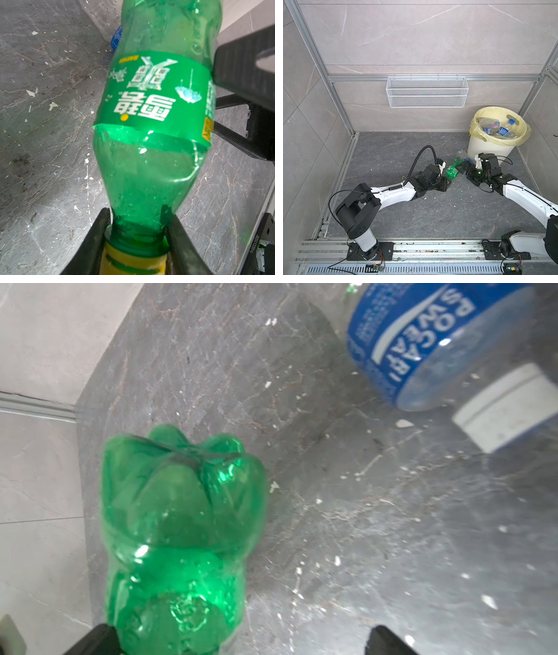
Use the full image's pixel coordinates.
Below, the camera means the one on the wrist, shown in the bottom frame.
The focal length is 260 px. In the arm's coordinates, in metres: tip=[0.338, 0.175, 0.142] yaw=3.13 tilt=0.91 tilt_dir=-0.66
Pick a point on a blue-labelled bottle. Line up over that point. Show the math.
Blue-labelled bottle: at (422, 334)
Spot straight below the gripper: (368, 567)
Gap right in the picture ≈ 0.046 m
Gap up in the picture ≈ 0.112 m
Picture right, in the arm's axes = (cos(yaw), sin(yaw)) = (cos(3.13), sin(3.13)) = (-1.000, 0.012)
Picture up, in the arm's axes = (-sin(yaw), cos(yaw)) = (-0.012, -1.000)
Move = gap right * picture right + gap up * picture up = 0.046 * (-1.000, 0.012) + 0.112 * (-0.012, -1.000) = (-0.047, -0.111) m
Goal = tip + move = (0.338, 0.175) + (-0.047, -0.111) = (0.291, 0.064) m
Length of the move = sqrt((-0.047)^2 + (-0.111)^2) = 0.121 m
Lined up already (within 0.02 m)? 0.121 >= 0.02, so no
